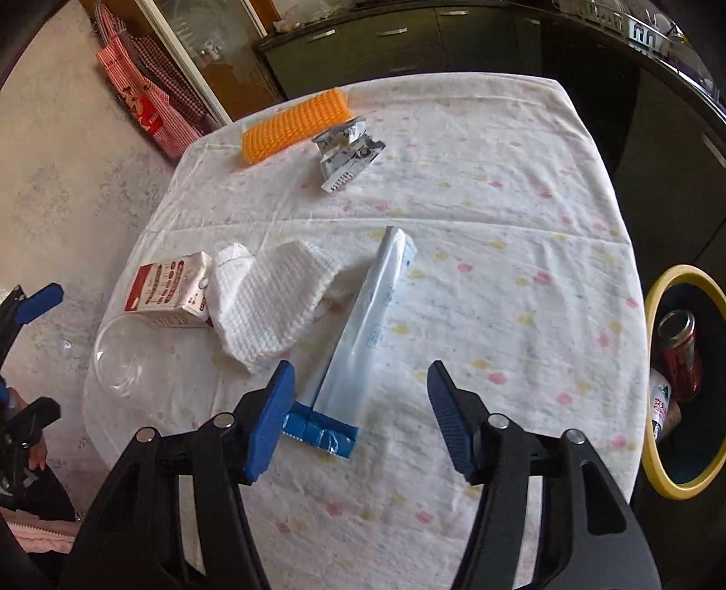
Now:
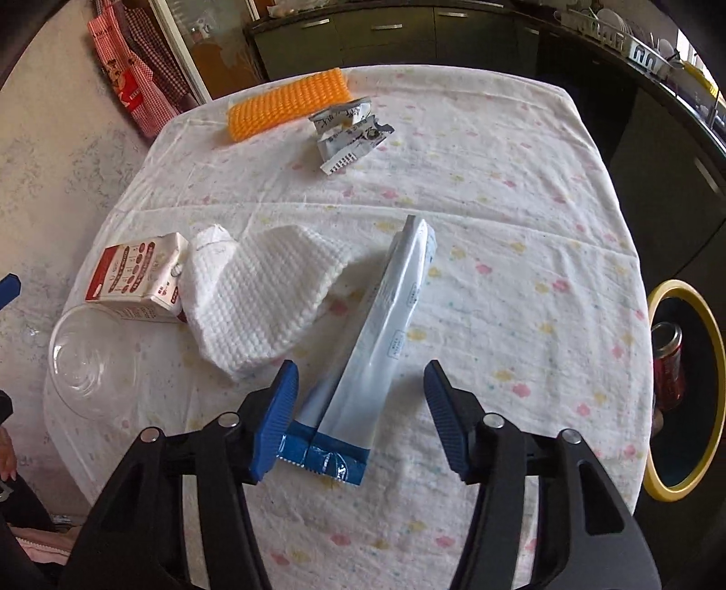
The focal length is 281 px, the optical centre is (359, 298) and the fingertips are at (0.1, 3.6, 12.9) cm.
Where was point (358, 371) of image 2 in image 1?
[343, 361]
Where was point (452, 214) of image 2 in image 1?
[437, 220]
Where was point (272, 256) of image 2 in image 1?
[280, 268]
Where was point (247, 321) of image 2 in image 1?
[261, 322]
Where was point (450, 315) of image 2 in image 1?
[431, 311]
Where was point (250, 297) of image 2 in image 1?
[263, 303]
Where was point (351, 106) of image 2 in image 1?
[348, 126]
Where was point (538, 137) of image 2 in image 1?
[529, 134]
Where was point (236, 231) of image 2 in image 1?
[253, 247]
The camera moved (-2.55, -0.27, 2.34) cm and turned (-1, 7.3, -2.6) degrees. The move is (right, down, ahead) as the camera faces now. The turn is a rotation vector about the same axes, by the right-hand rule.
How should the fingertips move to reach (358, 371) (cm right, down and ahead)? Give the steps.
Same point in image 1: (343, 361)
Lens distortion: small
Without the rotation = (343, 361) rotated by (1, -7.3, 2.6) degrees = (304, 355)
Shift in x = 304 − 358 = -54 px
Pixels from centre = 304 − 359 = -55 px
Depth = (focal length × move right − pixels from centre × move ahead) / shift = (281 × (-2.55) − (-55) × 2.34) / (-54) = (-716.55 − (-128.7)) / (-54) = -587.85 / (-54) = 10.9 cm
Right of the camera = (x − centre x) × depth / focal length = (358 − 359) × 10.9 / 281 = 0.0 cm
Down from the camera = (y − centre y) × depth / focal length = (371 − 298) × 10.9 / 281 = 2.8 cm
Offset = (right, down, depth) − fingertips = (0.0, 2.8, 10.9) − (0.1, 3.6, 12.9) = (-0.1, -0.8, -2.0) cm
Would closing now pinch that exact spot? maybe
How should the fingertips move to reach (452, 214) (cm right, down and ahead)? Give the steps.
Same point in image 1: (437, 220)
Lens distortion: small
Without the rotation = (437, 220) rotated by (1, -7.3, 2.6) degrees = (403, 220)
Shift in x = 403 − 452 = -49 px
Pixels from centre = 403 − 359 = 44 px
Depth = (focal length × move right − pixels from centre × move ahead) / shift = (281 × (-2.55) − 44 × 2.34) / (-49) = (-716.55 − 102.96) / (-49) = -819.51 / (-49) = 16.7 cm
Right of the camera ≈ 5.9 cm
Down from the camera ≈ -5.3 cm
Offset = (right, down, depth) − fingertips = (5.9, -5.3, 16.7) − (0.1, 3.6, 12.9) = (5.8, -8.9, 3.8) cm
Would closing now pinch that exact spot? no
